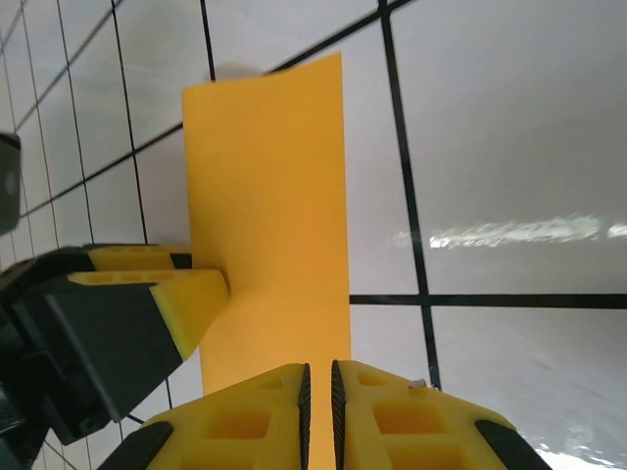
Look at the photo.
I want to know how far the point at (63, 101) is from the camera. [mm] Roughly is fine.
345 millimeters.
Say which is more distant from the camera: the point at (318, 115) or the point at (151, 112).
The point at (151, 112).
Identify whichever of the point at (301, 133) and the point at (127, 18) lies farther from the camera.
The point at (127, 18).
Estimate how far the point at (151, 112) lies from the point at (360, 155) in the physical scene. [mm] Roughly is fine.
162 millimeters.
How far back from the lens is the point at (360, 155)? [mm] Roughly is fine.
144 millimeters.
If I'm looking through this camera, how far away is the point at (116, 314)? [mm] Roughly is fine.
146 millimeters.
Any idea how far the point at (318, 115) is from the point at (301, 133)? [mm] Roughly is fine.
11 millimeters.
